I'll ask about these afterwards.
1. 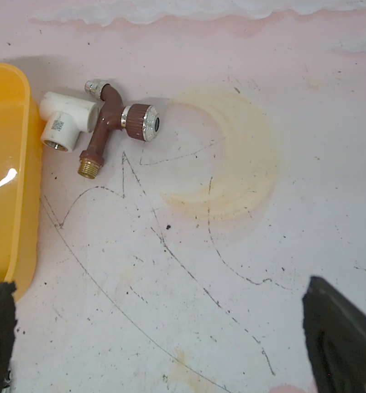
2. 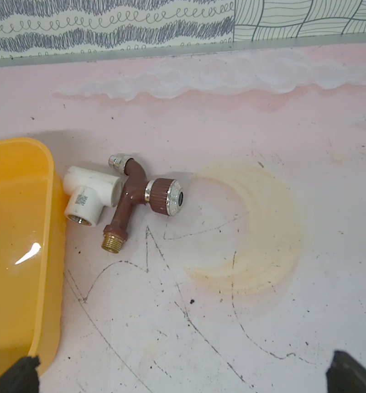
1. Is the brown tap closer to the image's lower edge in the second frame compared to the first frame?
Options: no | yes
yes
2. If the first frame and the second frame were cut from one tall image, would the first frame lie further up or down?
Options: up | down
down
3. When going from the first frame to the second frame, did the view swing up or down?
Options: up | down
up
